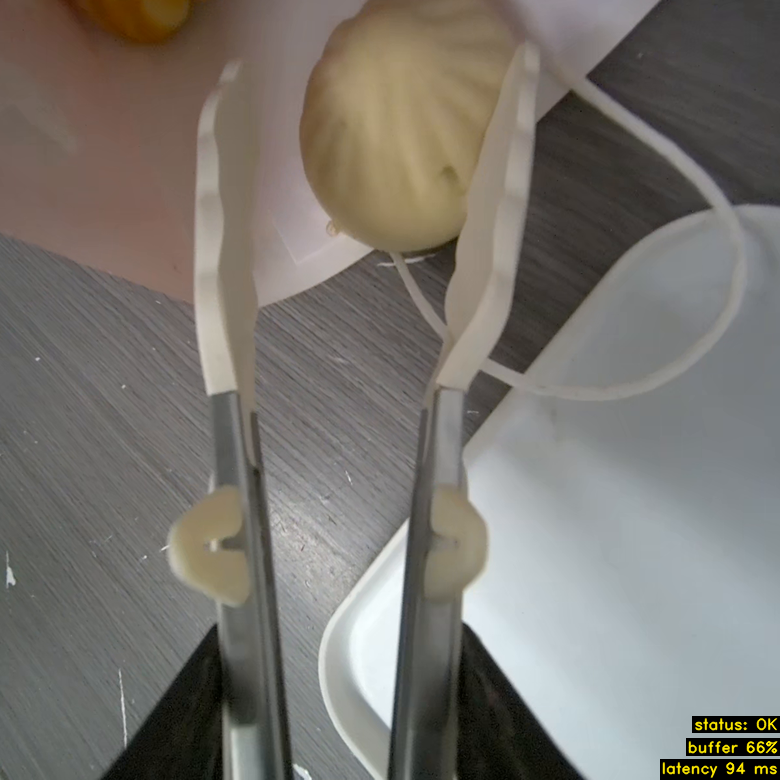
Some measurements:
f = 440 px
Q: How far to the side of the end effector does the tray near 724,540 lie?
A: Right 12.1 cm.
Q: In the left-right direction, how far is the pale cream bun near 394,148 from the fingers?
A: Right 1.7 cm.
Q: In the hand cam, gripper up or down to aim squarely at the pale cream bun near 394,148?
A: Up.
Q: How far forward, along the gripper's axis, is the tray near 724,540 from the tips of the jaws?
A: 4.0 cm.
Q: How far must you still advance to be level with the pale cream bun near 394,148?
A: 8.2 cm.
